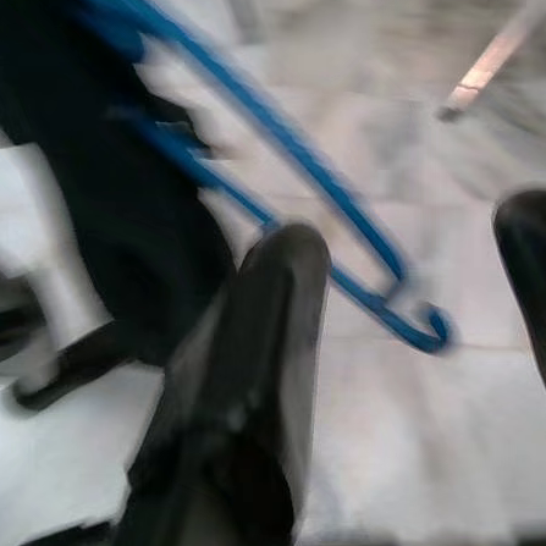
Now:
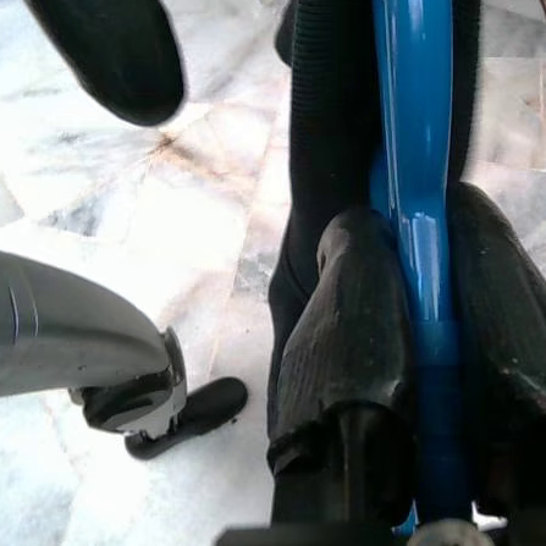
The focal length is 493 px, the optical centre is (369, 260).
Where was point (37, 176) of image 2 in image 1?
out of view
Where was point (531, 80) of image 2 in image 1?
[391, 12]
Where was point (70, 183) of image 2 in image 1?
out of view
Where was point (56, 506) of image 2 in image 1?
out of view
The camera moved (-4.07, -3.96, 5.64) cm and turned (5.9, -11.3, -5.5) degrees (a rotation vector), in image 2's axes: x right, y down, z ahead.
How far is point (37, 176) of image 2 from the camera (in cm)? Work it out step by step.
In image 1: out of view, so can't triangulate
Depth ≈ 100.3 cm
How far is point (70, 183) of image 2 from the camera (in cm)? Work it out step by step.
In image 1: out of view, so can't triangulate
Depth ≈ 99.5 cm
